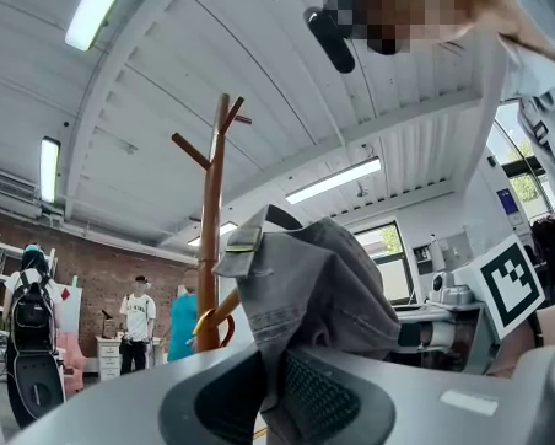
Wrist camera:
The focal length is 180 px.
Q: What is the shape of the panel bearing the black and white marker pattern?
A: The panel with the marker pattern is square.
Q: Find the depth of the spot at pixel column 281, row 306. No need to be exact.
A: About 0.1 m.
Q: need distance the spot near column 211, row 231 to the spot at pixel column 182, row 170
No need to be exact.
A: Approximately 2.3 m.
Q: Which is the closer of the two, the spot at pixel column 203, row 306 or the spot at pixel column 236, row 170?
A: Looks like the spot at pixel column 203, row 306.
Q: Of the spot near column 211, row 231 and the spot at pixel column 411, row 253, which is a longer way from the camera?
A: The spot at pixel column 411, row 253 is the farther one.
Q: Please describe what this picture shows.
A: The picture shows a grey garment between the dark gripper fingers, with a brown wooden stand with pegs behind it and clothed figures in the background of a bright room.
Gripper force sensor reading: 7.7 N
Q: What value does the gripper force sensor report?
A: 7.7 N
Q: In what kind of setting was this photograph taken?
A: The photograph was taken inside a large indoor room that resembles a workshop or studio.
